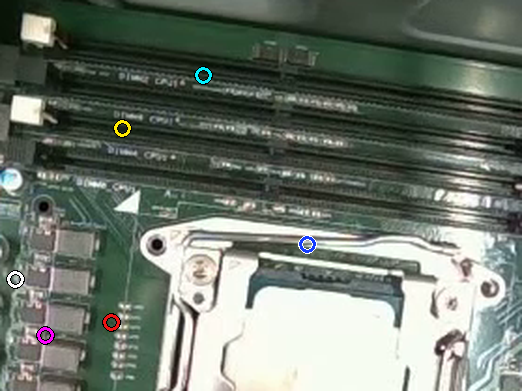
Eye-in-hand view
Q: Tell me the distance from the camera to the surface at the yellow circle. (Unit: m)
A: About 0.198 m.
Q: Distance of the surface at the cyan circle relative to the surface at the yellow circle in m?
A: About 0.026 m.
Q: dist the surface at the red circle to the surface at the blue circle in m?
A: About 0.058 m.
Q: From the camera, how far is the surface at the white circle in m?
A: About 0.199 m.
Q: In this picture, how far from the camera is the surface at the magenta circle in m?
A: About 0.196 m.
